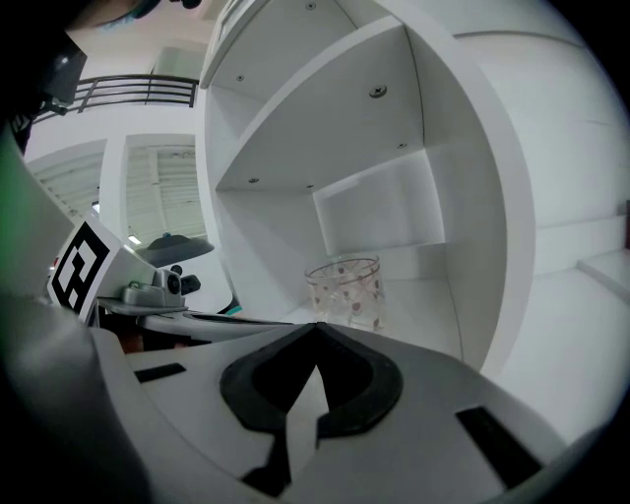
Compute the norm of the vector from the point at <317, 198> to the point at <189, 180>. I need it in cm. 328.0
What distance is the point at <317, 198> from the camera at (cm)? 38.2
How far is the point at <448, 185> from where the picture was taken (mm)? 114
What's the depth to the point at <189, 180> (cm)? 217.6
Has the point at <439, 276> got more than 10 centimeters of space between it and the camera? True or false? True.
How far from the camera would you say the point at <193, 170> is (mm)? 1974
